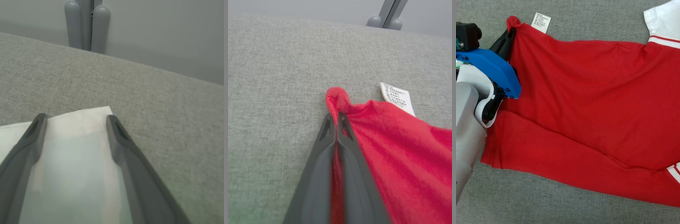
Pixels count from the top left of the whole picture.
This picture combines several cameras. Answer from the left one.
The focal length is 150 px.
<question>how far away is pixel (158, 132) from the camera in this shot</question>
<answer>Around 12.1 centimeters.</answer>
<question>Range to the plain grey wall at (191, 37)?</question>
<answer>Around 31.7 centimeters.</answer>
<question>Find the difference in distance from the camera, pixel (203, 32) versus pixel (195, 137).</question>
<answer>Around 19.1 centimeters.</answer>
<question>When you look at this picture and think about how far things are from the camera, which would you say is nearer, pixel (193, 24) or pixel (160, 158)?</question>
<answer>Pixel (160, 158).</answer>
